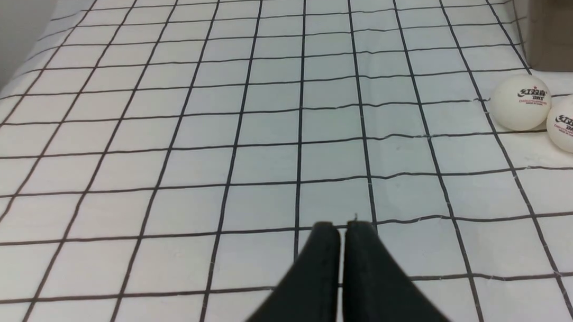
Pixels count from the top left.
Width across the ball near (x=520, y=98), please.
~3.8cm
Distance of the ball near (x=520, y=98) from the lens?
~32.2cm
